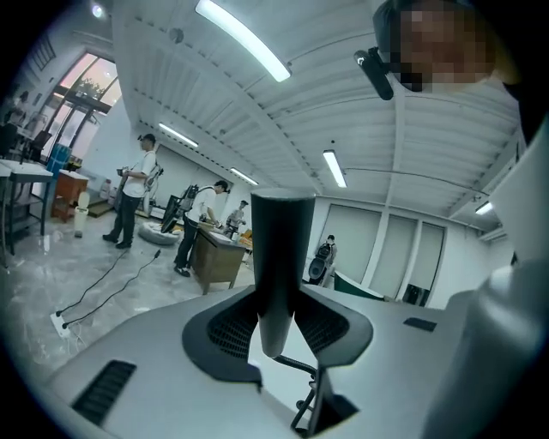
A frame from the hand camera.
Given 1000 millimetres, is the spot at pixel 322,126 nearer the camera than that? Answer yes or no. No
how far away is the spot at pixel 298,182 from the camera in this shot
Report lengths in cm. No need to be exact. The spot at pixel 298,182 sits about 425 centimetres away.
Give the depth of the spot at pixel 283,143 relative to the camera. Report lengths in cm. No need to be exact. The camera is 228 centimetres from the spot at pixel 283,143.
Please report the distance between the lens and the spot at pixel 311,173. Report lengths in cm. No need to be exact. The camera is 319 centimetres from the spot at pixel 311,173.
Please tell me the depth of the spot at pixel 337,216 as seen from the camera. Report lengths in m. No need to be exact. It's 3.78 metres away.
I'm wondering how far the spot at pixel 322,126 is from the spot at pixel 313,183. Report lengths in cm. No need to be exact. I get 178 centimetres.
